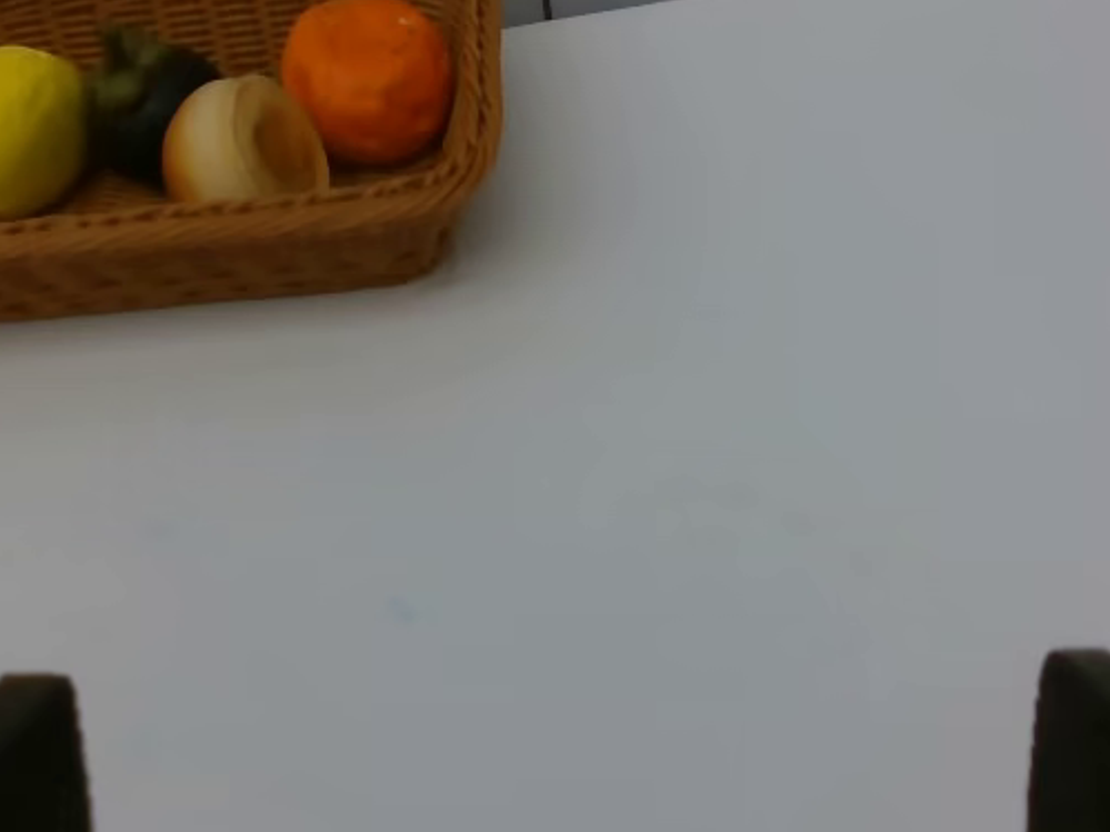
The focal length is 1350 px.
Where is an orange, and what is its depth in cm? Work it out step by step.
Pixel: (368, 70)
Edges: (326, 3), (422, 150)
Span in pixels = √((422 - 326)² + (150 - 3)²) = 176 px
True span ≈ 7.4 cm
Distance from the camera = focal length × true span / span in pixels = 1350 × 7.4 / 176 = 56.8 cm
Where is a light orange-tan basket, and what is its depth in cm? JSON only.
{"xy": [121, 250], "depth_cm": 49.7}
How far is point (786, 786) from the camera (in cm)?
39.7
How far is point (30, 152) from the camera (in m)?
0.56
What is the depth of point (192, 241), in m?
0.50
